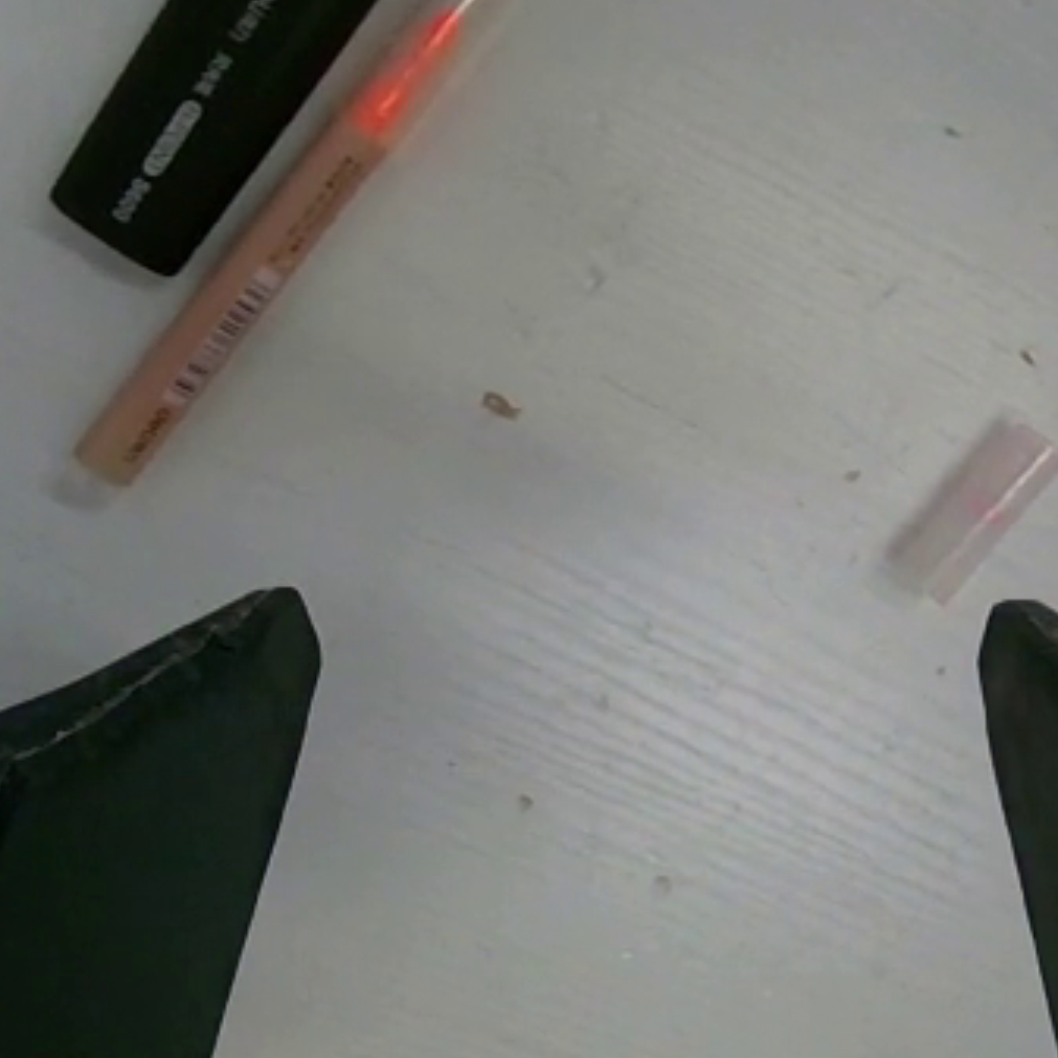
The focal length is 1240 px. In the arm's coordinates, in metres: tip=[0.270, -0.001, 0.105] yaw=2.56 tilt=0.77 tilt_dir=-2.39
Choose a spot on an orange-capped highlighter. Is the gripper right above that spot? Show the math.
Orange-capped highlighter: pixel (469, 1)
Going straight down, the gripper lands at: (557, 508)
Error right in the picture ≈ -0.015 m
Error up in the picture ≈ 0.092 m
Picture right, in the arm's axes = (cos(yaw), sin(yaw)) = (cos(2.56), sin(2.56)) = (-0.836, 0.549)
Picture up, in the arm's axes = (-sin(yaw), cos(yaw)) = (-0.549, -0.836)
Move = error right × picture right + error up × picture up = -0.015 × (-0.836, 0.549) + 0.092 × (-0.549, -0.836) = (-0.038, -0.085) m
Goal = tip + move = (0.270, -0.001) + (-0.038, -0.085) = (0.232, -0.086) m
Distance to move = √((-0.038)² + (-0.085)²) = 0.093 m
Lined up (within 0.02 m)? 0.093 ≥ 0.02, so no
